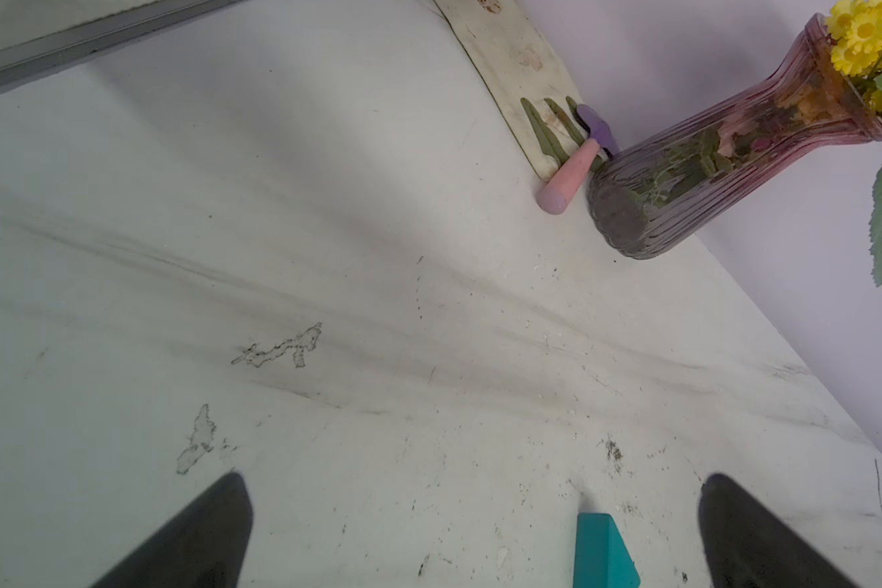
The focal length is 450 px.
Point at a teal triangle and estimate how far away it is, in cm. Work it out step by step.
Position in the image: (602, 571)
Edge pixels: (574, 572), (639, 577)
Size in pixels = sqrt((639 - 574)^2 + (577 - 572)^2) = 65 px
True size: about 3.9 cm
Distance from the camera = focal length * true size / size in pixels = 450 * 3.9 / 65 = 27.0 cm
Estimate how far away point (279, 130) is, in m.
0.29
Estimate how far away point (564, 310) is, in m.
0.38
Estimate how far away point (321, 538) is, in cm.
22.0
